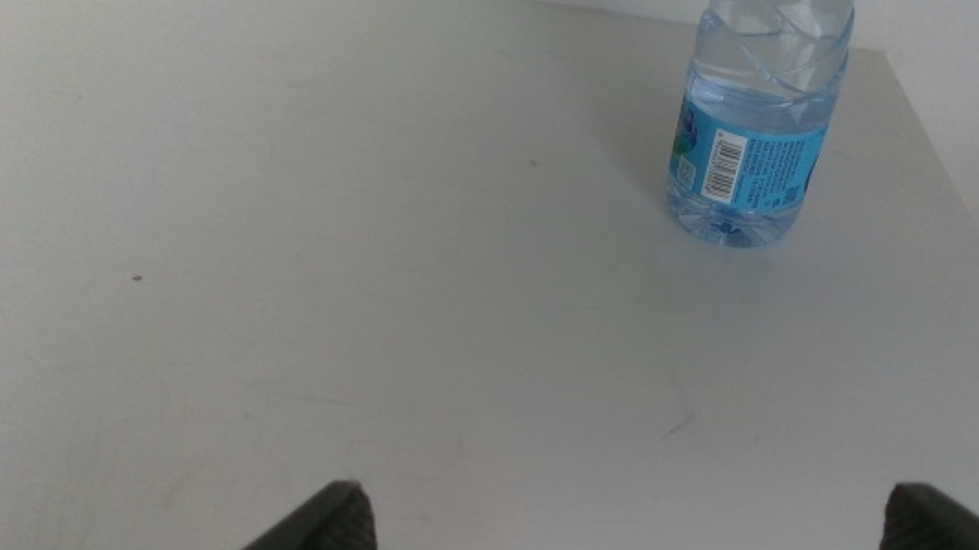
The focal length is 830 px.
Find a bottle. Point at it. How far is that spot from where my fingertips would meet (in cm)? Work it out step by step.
Where the fingertips would meet: pixel (634, 536), depth ≈ 11.9 cm
Bottle: pixel (766, 68), depth ≈ 33.9 cm
Forward = object depth - fingertip depth = 33.9 - 11.9 = 22.0 cm
Right of the fingertips ≈ 6.6 cm
Down from the fingertips ≈ -13.1 cm
Total distance = √(forward² + right² + down²) = √(22.0² + 6.6² + (-13.1)²) = 26.4 cm
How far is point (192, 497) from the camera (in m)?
0.260
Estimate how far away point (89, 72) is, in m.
0.434
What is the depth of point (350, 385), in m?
0.302
